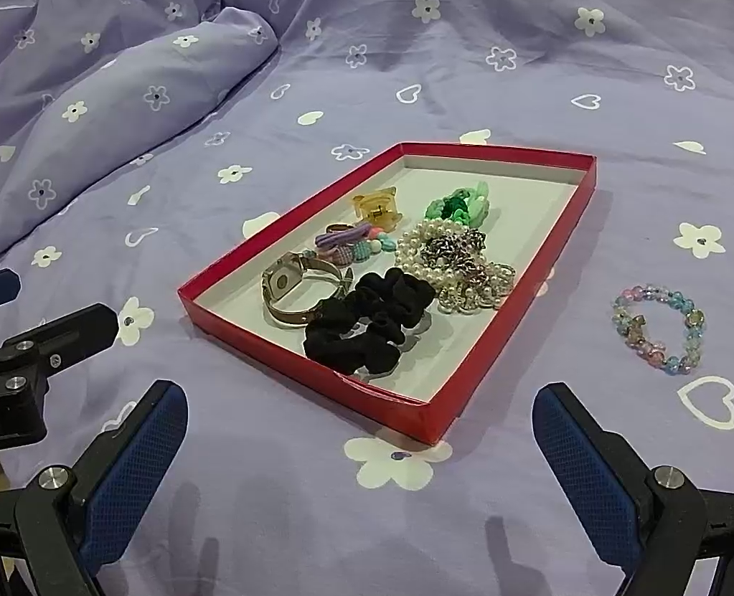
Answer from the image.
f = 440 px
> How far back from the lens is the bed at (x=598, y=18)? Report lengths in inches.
Looks like 17.0 in.
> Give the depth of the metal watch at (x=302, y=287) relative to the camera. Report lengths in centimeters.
Somewhere near 31.3 cm.
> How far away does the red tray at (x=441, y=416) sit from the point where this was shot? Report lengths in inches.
Maybe 7.1 in.
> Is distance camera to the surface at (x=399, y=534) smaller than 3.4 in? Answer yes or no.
no
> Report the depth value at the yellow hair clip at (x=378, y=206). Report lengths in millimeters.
About 350 mm.
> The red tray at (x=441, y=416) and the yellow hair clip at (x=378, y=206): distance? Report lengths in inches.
Approximately 8.3 in.
